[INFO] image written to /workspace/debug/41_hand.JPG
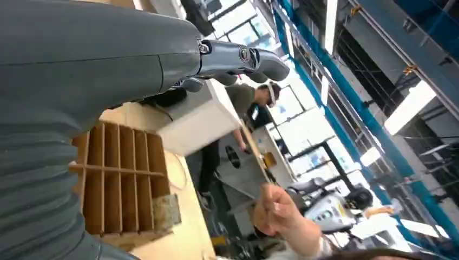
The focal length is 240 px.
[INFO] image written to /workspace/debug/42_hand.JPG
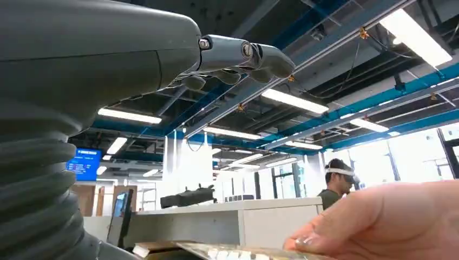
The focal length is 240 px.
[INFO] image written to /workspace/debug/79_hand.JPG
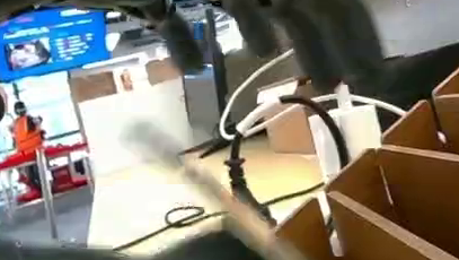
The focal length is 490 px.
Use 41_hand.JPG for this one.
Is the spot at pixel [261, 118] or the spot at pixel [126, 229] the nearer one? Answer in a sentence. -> It looks like the spot at pixel [126, 229] is nearer.
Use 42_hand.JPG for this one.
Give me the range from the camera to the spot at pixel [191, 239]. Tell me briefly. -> Maybe 99.9 cm.
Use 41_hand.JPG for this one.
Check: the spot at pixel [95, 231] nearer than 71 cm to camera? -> Yes.
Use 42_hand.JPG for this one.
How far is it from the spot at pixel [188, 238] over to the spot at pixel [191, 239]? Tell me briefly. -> Approximately 2.6 cm.
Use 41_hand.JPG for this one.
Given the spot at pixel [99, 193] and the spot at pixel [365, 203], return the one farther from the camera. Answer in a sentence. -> My answer is the spot at pixel [365, 203].
